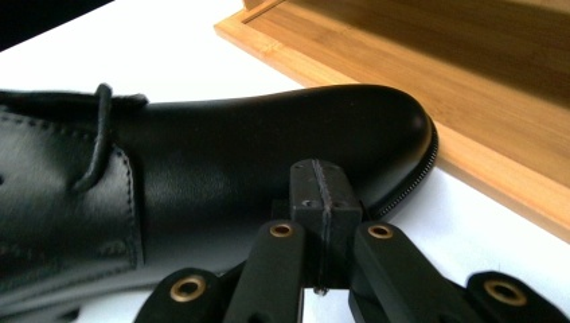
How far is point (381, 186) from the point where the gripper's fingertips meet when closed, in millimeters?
31

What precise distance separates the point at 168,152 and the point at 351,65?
150 mm

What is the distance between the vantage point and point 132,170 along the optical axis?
0.361 ft

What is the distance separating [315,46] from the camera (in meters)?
0.23

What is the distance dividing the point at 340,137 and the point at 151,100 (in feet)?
0.60

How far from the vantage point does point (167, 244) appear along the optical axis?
0.328 ft

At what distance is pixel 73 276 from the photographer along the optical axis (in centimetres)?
11.0

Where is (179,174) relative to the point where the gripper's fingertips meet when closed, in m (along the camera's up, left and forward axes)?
(0.004, 0.050, 0.002)

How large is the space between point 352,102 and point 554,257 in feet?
0.36

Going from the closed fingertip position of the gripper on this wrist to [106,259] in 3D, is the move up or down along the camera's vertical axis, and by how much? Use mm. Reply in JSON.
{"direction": "down", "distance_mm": 29}

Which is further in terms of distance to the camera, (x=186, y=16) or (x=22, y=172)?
(x=186, y=16)

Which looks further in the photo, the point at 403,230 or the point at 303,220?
the point at 403,230

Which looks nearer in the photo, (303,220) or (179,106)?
(303,220)

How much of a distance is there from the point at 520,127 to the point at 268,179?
0.491 ft

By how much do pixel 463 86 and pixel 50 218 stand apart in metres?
0.22

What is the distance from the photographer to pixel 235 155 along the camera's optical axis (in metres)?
0.10

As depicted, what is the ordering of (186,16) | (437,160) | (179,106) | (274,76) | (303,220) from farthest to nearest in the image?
(186,16)
(274,76)
(437,160)
(179,106)
(303,220)

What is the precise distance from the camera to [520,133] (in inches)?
6.14

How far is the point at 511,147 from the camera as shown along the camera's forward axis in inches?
6.01

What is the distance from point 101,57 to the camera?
291 millimetres

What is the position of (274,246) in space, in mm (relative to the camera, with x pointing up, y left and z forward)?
(-19, 2, 67)

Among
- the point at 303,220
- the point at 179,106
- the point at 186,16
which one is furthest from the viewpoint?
the point at 186,16

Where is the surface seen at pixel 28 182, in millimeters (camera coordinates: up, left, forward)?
(-7, 90, 103)

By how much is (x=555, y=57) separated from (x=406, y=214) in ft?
0.48

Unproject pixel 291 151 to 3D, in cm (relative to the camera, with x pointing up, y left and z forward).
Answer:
(0.4, -0.3, 10.7)

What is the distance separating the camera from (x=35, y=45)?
33.8cm

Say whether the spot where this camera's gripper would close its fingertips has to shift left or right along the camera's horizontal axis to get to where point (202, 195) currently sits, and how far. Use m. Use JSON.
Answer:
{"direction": "left", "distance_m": 0.041}
